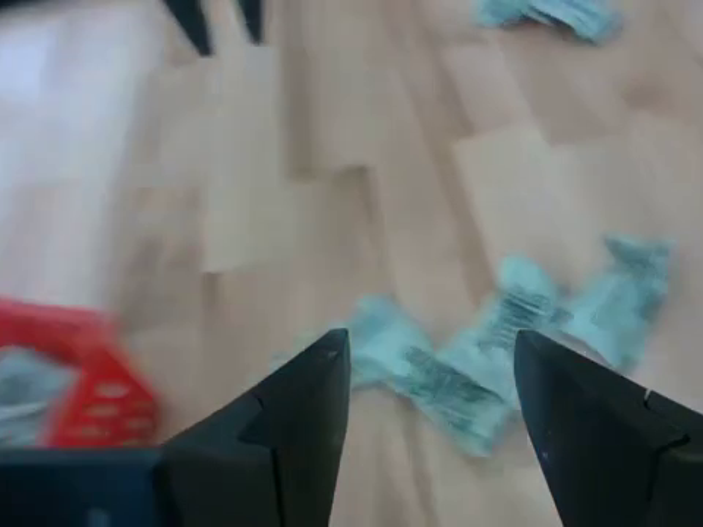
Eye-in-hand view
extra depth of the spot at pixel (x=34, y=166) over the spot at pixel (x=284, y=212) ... 7 cm
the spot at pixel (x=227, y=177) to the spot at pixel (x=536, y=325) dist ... 18 cm
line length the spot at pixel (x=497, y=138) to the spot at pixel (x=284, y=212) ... 11 cm
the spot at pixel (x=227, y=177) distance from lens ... 26 cm
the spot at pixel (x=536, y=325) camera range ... 17 cm
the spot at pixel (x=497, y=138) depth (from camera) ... 23 cm
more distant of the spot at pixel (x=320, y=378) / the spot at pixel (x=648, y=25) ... the spot at pixel (x=648, y=25)
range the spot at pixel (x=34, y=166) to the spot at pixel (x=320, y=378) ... 31 cm
